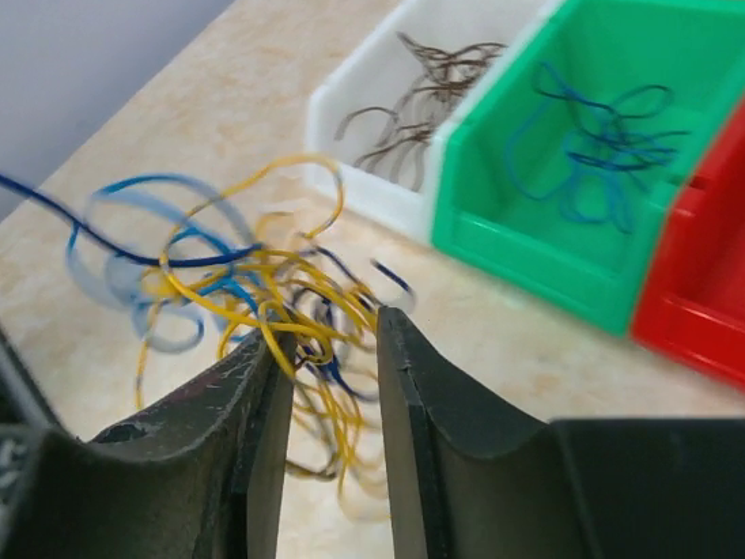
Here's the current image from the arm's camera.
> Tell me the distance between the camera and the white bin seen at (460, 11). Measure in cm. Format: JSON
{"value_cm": 43.0}
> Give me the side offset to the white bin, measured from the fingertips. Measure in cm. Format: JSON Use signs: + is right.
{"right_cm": 8.3}
